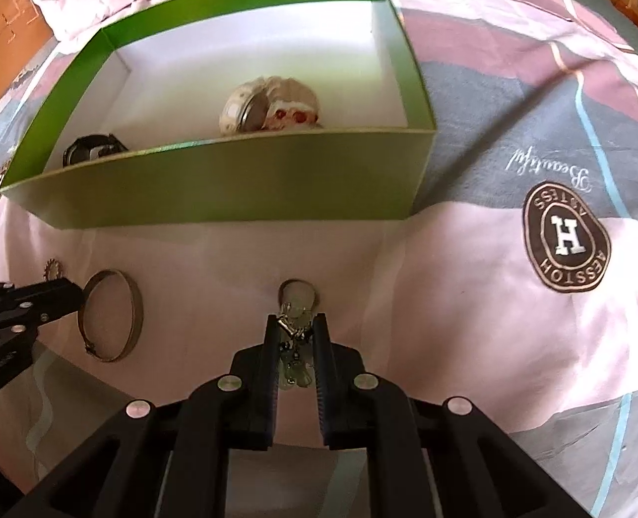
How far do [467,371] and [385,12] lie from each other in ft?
0.74

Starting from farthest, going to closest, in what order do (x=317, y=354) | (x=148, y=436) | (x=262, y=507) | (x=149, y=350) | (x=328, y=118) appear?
(x=328, y=118) → (x=149, y=350) → (x=262, y=507) → (x=317, y=354) → (x=148, y=436)

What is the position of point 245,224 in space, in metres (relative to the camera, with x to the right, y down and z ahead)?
(-0.043, -0.020, 0.174)

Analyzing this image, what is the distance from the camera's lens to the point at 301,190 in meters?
0.14

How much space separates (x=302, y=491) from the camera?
122mm

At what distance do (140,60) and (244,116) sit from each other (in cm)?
21.4

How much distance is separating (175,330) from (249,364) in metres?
0.09

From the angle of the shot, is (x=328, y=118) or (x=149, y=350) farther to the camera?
(x=328, y=118)

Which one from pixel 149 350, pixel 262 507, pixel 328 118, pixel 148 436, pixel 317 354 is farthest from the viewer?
pixel 328 118

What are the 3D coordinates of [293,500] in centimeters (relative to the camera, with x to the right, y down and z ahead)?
(-1.0, 12.4, 12.0)

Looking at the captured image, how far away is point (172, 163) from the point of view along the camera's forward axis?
0.12m

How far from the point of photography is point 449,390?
0.14 metres

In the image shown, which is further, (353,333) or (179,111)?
(179,111)

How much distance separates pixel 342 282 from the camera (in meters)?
0.16

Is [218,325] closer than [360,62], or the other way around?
[218,325]

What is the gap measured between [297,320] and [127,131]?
0.23 meters

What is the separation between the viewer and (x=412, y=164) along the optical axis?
0.386ft

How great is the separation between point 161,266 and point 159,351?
0.170ft

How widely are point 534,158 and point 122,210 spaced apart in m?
0.28

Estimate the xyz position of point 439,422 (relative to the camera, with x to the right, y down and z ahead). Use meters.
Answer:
(0.032, 0.043, 0.067)

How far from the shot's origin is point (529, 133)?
17.0 centimetres

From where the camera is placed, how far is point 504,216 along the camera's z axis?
163mm

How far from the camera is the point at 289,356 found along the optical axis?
0.387ft
